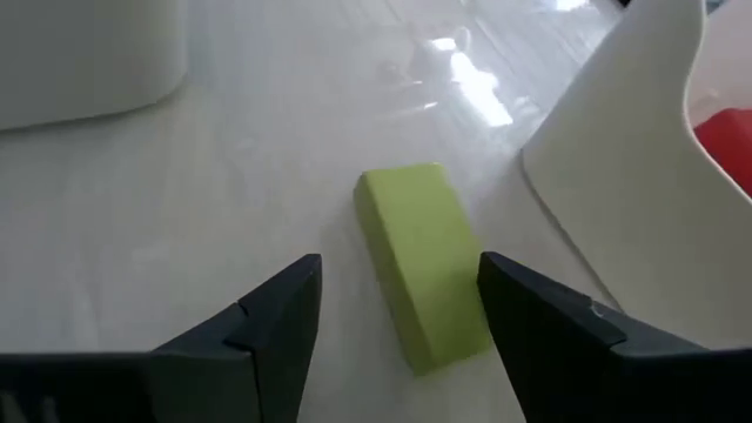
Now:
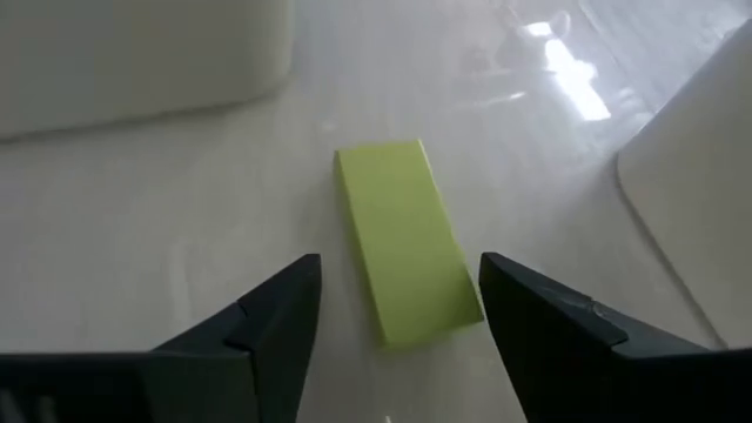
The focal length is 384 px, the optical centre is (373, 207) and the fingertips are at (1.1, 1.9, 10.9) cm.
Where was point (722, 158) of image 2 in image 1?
[611, 149]
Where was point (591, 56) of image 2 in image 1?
[491, 68]
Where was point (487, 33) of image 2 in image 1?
[396, 48]
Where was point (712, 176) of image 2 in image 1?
[605, 166]
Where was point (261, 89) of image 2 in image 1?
[153, 97]
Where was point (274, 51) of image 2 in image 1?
[164, 51]
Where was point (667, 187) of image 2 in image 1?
[569, 179]
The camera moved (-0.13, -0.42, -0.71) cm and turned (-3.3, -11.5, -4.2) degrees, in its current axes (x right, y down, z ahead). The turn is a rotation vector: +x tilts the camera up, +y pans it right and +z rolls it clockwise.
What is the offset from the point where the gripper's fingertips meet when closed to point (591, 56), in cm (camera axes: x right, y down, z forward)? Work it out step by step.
Same point in image 1: (491, 68)
Lens distortion: small
Corrected for the turn = (491, 68) rotated by (3.3, 11.5, 4.2) degrees = (599, 41)
Parallax in y = 41 - 56 = -15 px
Pixels from centre = 41 - 207 = -166 px
Depth = (focal length * move down - pixels from centre * move ahead) / parallax = (384 * (-0.42) - (-166) * (-0.71)) / (-15) = (-161.28 - 117.86) / (-15) = -279.14 / (-15) = 18.6 cm
Right of the camera ~ 10.8 cm
Down from the camera ~ -7.4 cm
Offset = (right, down, depth) - fingertips = (10.8, -7.4, 18.6) - (1.1, 1.9, 10.9) = (9.7, -9.3, 7.7) cm
Would the fingertips close on that exact spot? no
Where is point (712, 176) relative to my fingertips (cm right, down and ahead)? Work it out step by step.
Same point in image 1: (605, 166)
Lens distortion: small, but the shift is too small to rely on once the turn is undone
Depth by eye ~ 11.7 cm
Right of the camera ~ 10.5 cm
Down from the camera ~ -1.0 cm
Offset = (right, down, depth) - fingertips = (10.5, -1.0, 11.7) - (1.1, 1.9, 10.9) = (9.4, -2.9, 0.8) cm
Would the fingertips close on that exact spot? no
